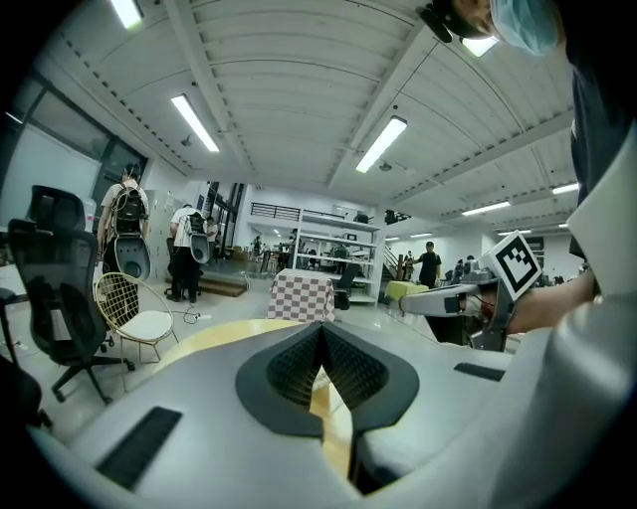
Operator: Find which of the point at (435, 201) and the point at (424, 303) lies farther from the camera.
Robot: the point at (435, 201)
Operator: Looking at this photo, is the point at (201, 315) farther from the camera than the point at (372, 241)?
Robot: no
Operator: Say the depth of the point at (332, 156).
Robot: about 2.69m
Operator: The point at (367, 288) and the point at (298, 140): which is further from the camera?
Robot: the point at (367, 288)
